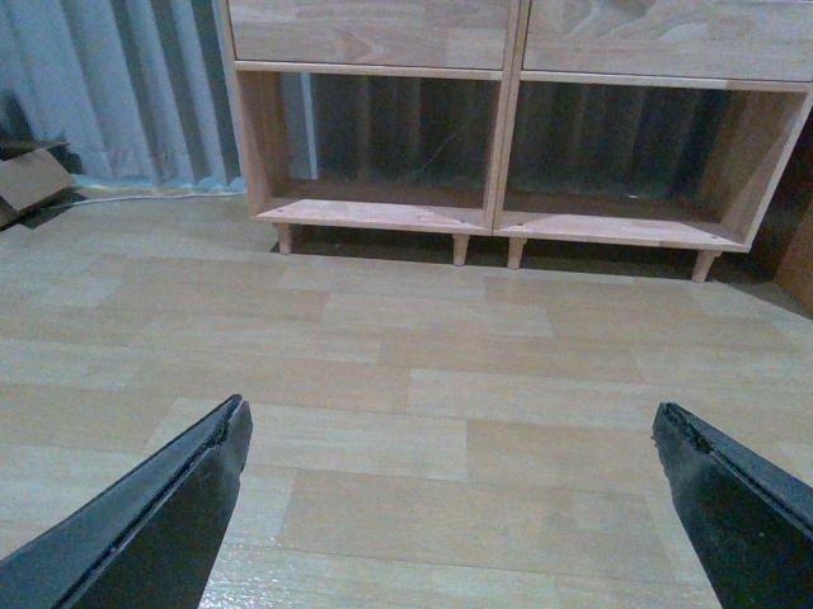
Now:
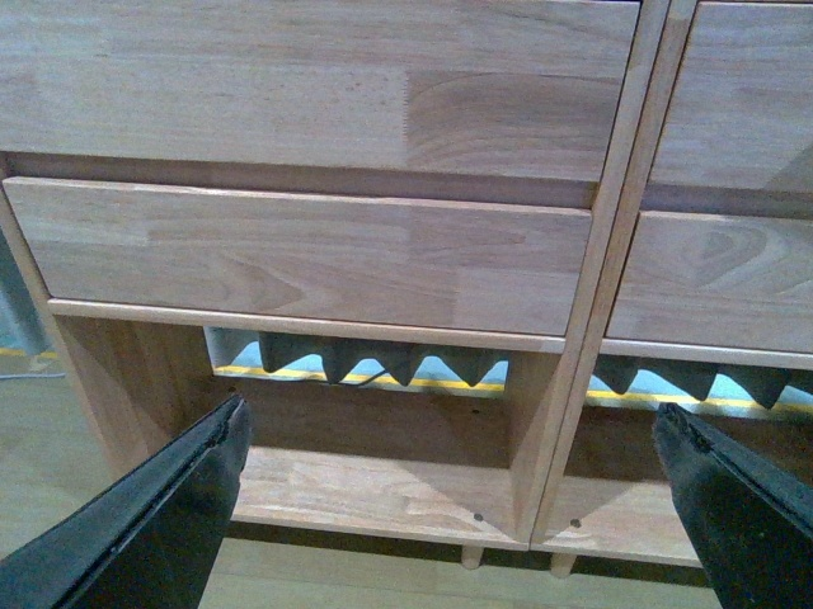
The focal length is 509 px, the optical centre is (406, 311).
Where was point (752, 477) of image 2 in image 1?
on the gripper
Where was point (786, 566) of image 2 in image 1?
on the gripper
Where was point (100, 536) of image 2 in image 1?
on the gripper
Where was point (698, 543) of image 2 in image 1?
on the gripper
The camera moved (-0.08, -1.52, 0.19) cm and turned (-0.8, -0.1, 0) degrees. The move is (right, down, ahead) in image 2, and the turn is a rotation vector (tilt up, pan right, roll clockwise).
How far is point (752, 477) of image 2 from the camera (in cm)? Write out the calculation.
Same point in image 1: it moves with the camera, so can't triangulate
Estimated depth ≈ 7.7 cm
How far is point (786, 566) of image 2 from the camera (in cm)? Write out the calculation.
Same point in image 1: it moves with the camera, so can't triangulate
Estimated depth ≈ 7.1 cm
